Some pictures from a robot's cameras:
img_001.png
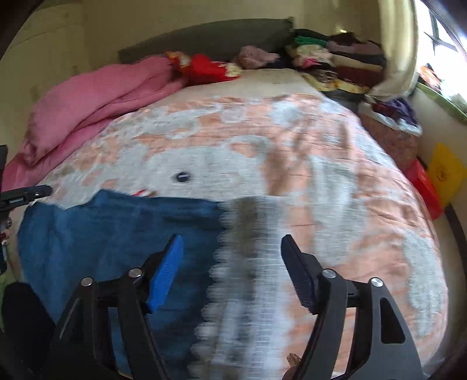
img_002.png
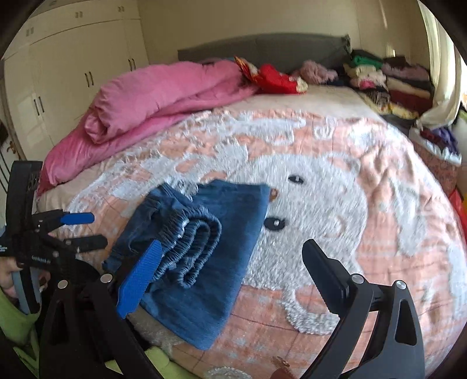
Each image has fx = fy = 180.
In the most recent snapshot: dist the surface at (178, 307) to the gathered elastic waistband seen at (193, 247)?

7.6 centimeters

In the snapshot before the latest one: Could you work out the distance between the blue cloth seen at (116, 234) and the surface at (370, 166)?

39.6 centimeters

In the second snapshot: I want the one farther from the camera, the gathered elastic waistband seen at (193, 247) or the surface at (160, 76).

the surface at (160, 76)

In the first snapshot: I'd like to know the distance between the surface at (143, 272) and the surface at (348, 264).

18.4 centimeters

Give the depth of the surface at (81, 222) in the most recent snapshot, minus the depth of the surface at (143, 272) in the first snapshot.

13.4 centimeters

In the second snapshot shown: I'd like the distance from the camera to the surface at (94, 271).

23.8 centimeters

